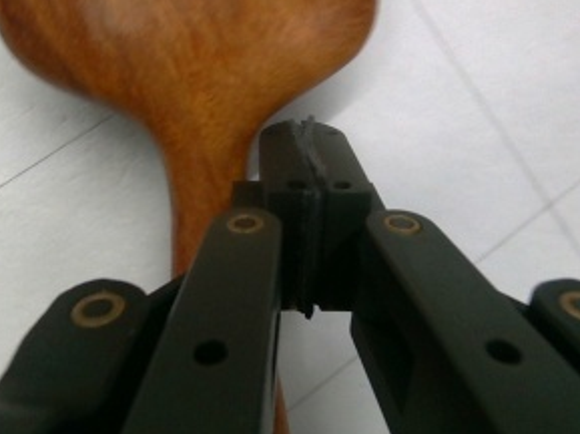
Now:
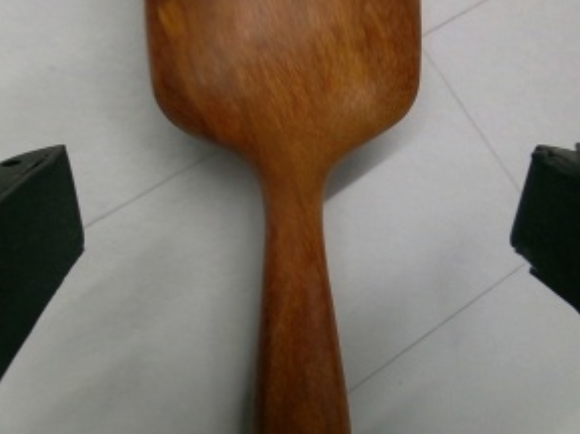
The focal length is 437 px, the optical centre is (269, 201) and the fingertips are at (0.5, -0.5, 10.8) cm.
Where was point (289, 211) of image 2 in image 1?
[198, 192]
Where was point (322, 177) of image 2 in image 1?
[243, 144]
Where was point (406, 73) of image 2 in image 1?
out of view
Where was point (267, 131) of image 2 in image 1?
[158, 81]
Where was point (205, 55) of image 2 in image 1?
out of view
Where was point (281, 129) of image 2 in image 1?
[178, 77]
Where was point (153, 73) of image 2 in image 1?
out of view
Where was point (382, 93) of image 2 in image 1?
[323, 21]
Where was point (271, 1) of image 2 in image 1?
out of view
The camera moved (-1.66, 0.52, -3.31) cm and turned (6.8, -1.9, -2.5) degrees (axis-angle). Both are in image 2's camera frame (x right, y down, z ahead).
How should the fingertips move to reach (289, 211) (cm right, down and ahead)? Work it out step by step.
Match in image 1: (198, 192)
Lens distortion: small
Without the rotation = (198, 192) rotated by (-6.8, 1.9, 2.5) degrees = (212, 241)
Parallax in x = 212 - 289 = -77 px
Pixels from centre = 212 - 269 = -57 px
Depth = (focal length * move right - pixels from centre * move ahead) / parallax = (437 * (-1.66) - (-57) * (-3.31)) / (-77) = (-725.42 - 188.67) / (-77) = -914.09 / (-77) = 11.9 cm
Right of the camera = (x - centre x) * depth / focal length = (289 - 269) * 11.9 / 437 = 0.5 cm
Down from the camera = (y - centre y) * depth / focal length = (211 - 201) * 11.9 / 437 = 0.3 cm
From the fingertips = (right, down, depth) - fingertips = (0.5, 0.3, 11.9) - (0.5, -0.5, 10.8) = (0.0, 0.8, 1.1) cm
Between the fingers? maybe
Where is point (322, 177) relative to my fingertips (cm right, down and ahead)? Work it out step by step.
Match in image 1: (243, 144)
Lens distortion: small
Without the rotation = (243, 144) rotated by (-6.8, 1.9, 2.5) degrees = (259, 195)
Parallax in x = 259 - 322 = -63 px
Pixels from centre = 259 - 269 = -10 px
Depth = (focal length * move right - pixels from centre * move ahead) / parallax = (437 * (-1.66) - (-10) * (-3.31)) / (-63) = (-725.42 - 33.1) / (-63) = -758.52 / (-63) = 12.0 cm
Right of the camera = (x - centre x) * depth / focal length = (322 - 269) * 12.0 / 437 = 1.5 cm
Down from the camera = (y - centre y) * depth / focal length = (177 - 201) * 12.0 / 437 = -0.7 cm
From the fingertips = (right, down, depth) - fingertips = (1.5, -0.7, 12.0) - (0.5, -0.5, 10.8) = (1.0, -0.2, 1.2) cm
Between the fingers? maybe
